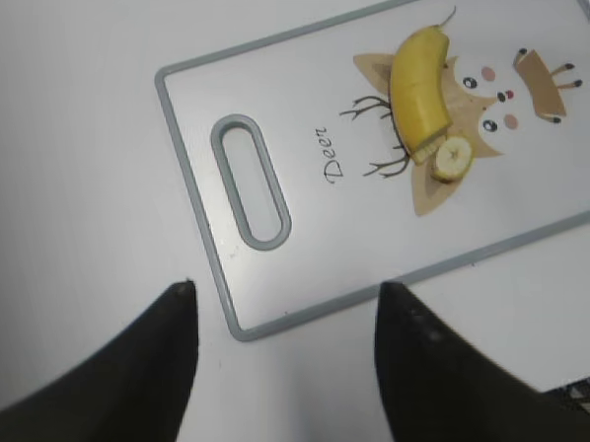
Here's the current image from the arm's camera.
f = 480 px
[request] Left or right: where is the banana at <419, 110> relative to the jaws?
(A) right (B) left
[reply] (A) right
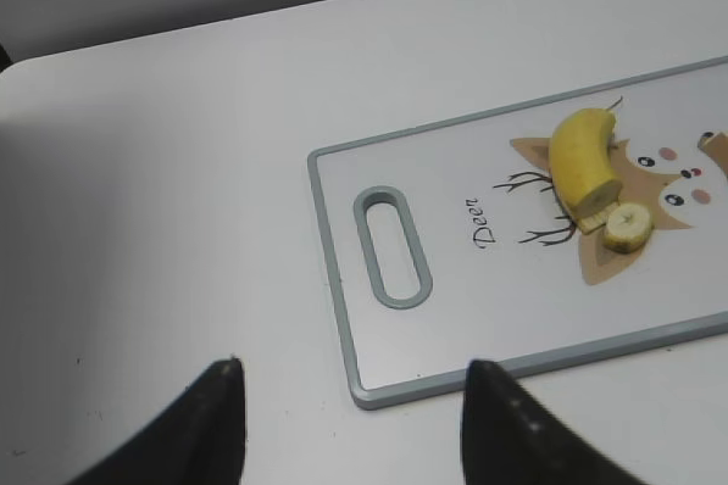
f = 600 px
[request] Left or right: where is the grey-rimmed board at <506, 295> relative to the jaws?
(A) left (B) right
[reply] (B) right
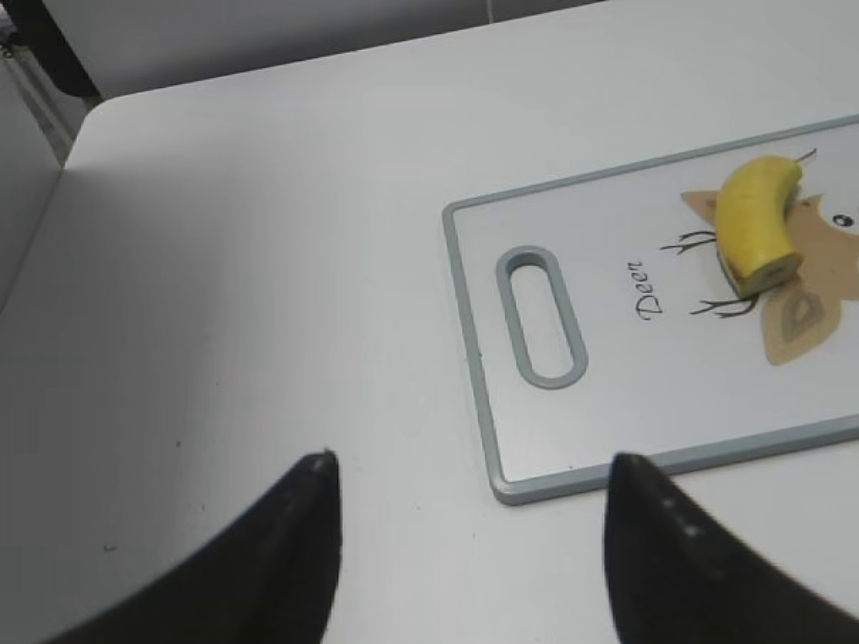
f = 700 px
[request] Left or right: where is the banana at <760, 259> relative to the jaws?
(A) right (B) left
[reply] (A) right
